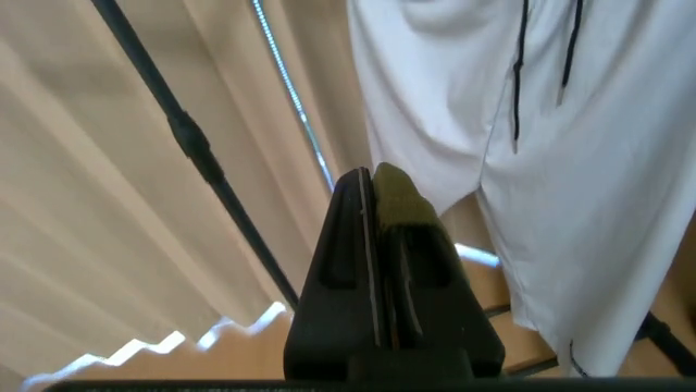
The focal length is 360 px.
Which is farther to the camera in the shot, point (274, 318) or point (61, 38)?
point (274, 318)

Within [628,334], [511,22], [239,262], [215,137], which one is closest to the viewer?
[511,22]

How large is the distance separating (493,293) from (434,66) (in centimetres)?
77.9

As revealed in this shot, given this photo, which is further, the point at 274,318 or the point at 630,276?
the point at 274,318

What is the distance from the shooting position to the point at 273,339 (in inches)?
42.57

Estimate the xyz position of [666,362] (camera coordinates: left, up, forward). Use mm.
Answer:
(-710, -363, 766)

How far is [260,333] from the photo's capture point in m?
1.111

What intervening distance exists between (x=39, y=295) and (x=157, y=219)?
0.440 meters

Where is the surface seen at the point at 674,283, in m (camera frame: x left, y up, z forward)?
(-0.845, -0.222, 0.886)

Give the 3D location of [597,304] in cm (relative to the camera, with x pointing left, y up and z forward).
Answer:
(-37.9, -16.1, 51.9)

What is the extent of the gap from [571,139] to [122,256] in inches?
38.36

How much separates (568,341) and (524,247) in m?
0.224

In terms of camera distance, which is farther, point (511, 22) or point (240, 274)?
point (240, 274)

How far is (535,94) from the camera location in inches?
14.44

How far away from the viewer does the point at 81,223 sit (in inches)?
31.59

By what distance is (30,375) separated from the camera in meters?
1.158

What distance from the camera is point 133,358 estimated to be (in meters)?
1.182

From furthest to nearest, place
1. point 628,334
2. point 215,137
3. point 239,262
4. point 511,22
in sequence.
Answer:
point 239,262
point 215,137
point 628,334
point 511,22

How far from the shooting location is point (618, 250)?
443 millimetres

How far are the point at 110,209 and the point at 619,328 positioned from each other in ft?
3.197

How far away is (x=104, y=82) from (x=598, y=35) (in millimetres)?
698

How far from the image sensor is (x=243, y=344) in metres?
1.104

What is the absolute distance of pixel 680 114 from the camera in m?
0.314
